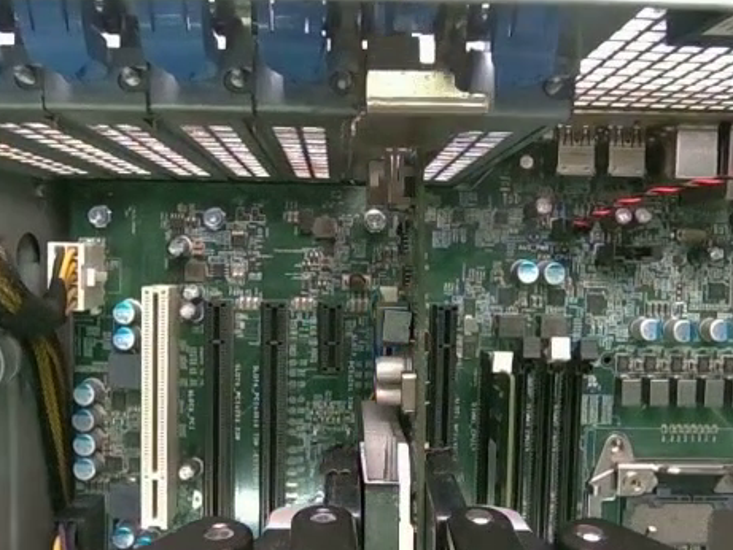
Not the pixel distance, the real one: how far is point <708, 96> from point <290, 328>? (Unit: mm) Number only.
153
Point <617, 407>: less than 400 millimeters from camera? Answer yes or no.
Yes
Is point <358, 85> further back in the scene than point <72, 534>? Answer yes or no.
No
Please tell me the depth of point <708, 96> as seen from the camera. (Unit: mm) Number only.
180
In this picture, how far from the camera is point <207, 360>? (Unit: mm) Number only.
227
I'd like to know the distance between point <358, 85> and point <207, 360>. (Unit: mm) Number only.
137
